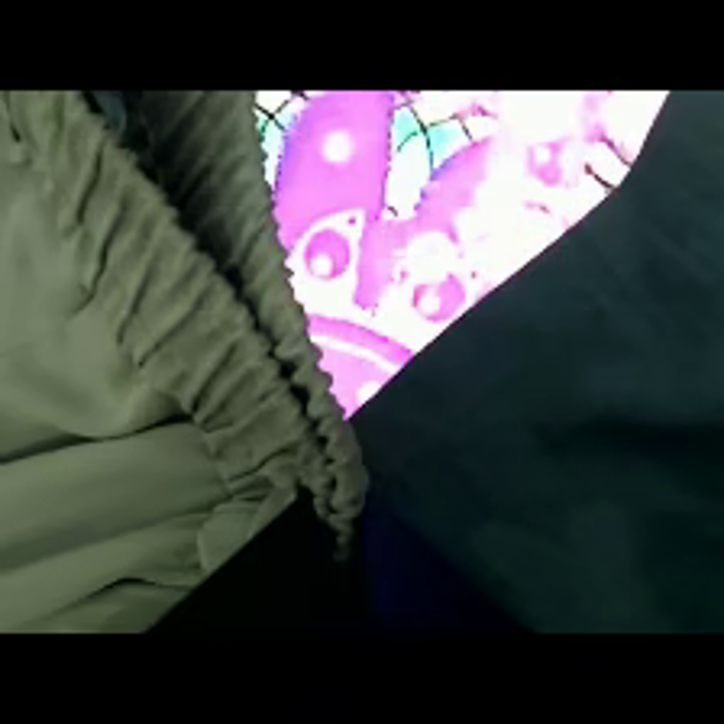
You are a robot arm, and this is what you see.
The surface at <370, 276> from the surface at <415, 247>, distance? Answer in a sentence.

The distance is about 1.6 centimetres.

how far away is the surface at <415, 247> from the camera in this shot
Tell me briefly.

Approximately 22.8 centimetres.

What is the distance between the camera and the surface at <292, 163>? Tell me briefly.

Looks like 23.8 centimetres.

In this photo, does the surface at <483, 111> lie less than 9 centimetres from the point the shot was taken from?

no

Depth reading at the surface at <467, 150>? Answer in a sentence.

The camera is 22.3 centimetres from the surface at <467, 150>.

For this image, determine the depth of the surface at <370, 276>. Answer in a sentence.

The surface at <370, 276> sits about 23.3 centimetres away.

